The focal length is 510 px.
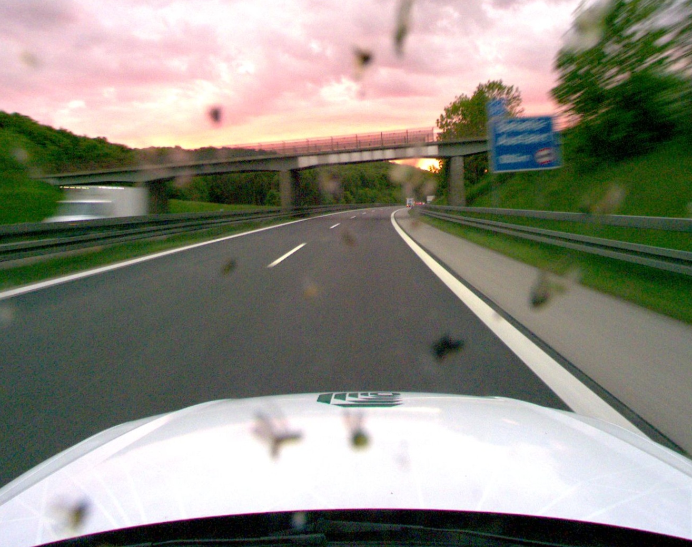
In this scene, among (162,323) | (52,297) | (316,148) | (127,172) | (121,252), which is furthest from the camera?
(127,172)

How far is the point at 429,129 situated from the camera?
4306 cm

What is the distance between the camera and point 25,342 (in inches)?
233

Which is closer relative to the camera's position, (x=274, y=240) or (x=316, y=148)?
(x=274, y=240)

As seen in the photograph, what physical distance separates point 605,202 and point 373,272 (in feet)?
37.4

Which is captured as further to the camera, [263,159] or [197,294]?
[263,159]

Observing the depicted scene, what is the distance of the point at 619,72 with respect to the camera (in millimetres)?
22326

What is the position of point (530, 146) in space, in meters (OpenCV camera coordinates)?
(6.87, -4.66, 18.47)

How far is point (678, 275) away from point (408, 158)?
135ft

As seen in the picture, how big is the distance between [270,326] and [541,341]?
10.4 feet

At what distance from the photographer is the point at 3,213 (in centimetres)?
3615

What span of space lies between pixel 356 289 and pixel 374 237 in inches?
512

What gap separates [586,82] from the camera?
72.8 ft

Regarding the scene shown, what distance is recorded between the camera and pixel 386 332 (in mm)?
6187

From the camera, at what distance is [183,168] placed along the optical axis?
47.8 meters

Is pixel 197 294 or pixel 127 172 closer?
pixel 197 294

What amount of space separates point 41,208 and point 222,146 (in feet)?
50.6

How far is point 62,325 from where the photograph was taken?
679 cm

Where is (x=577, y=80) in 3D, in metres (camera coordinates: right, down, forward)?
(11.32, -9.27, 23.72)

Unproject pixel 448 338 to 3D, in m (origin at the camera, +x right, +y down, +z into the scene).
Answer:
(1.15, 0.69, 5.84)

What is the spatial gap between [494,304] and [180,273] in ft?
23.1

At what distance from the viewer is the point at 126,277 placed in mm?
10902

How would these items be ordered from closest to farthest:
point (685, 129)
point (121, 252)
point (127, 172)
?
point (121, 252) → point (685, 129) → point (127, 172)
